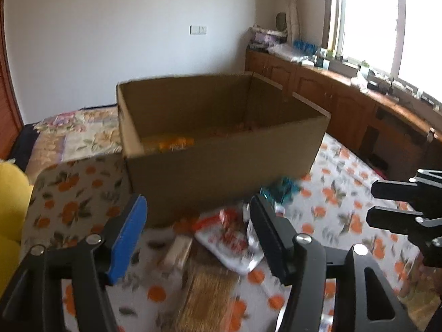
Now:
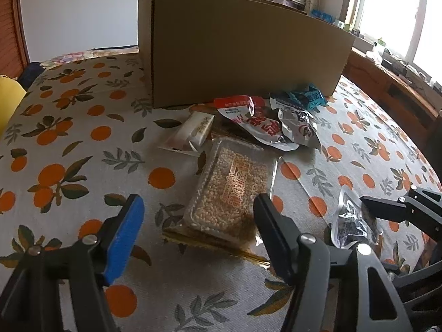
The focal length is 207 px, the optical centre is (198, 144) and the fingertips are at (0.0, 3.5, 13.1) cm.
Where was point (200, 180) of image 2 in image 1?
[181, 300]
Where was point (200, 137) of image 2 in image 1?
[181, 262]
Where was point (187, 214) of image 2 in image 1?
[174, 324]
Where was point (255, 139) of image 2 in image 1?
[221, 264]
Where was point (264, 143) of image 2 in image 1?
[229, 267]
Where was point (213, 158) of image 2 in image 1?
[189, 286]
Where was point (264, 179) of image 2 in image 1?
[228, 295]
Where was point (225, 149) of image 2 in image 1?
[198, 277]
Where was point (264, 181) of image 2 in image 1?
[227, 296]
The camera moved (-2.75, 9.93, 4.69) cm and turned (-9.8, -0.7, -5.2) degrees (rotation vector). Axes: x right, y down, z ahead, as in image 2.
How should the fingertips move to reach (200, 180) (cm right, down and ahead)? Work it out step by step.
In image 1: (181, 300)
Lens distortion: too large to triangulate
Estimated depth ~ 14.0 cm
Right of the camera = (x - centre x) * depth / focal length = (200 - 198) * 14.0 / 207 = 0.1 cm
Down from the camera = (y - centre y) * depth / focal length = (180 - 144) * 14.0 / 207 = 2.4 cm
From the fingertips = (right, down, depth) - fingertips = (0.1, 2.4, 14.0) - (0.0, 3.5, 13.1) = (0.1, -1.1, 0.9) cm
Between the fingers? maybe
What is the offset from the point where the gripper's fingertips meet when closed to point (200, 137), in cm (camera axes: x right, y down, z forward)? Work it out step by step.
In image 1: (181, 262)
Lens distortion: too large to triangulate
Estimated depth ~ 17.3 cm
Right of the camera = (x - centre x) * depth / focal length = (200 - 198) * 17.3 / 207 = 0.2 cm
Down from the camera = (y - centre y) * depth / focal length = (137 - 144) * 17.3 / 207 = -0.6 cm
From the fingertips = (right, down, depth) - fingertips = (0.2, -0.6, 17.3) - (0.0, 3.5, 13.1) = (0.2, -4.1, 4.2) cm
Between the fingers? no
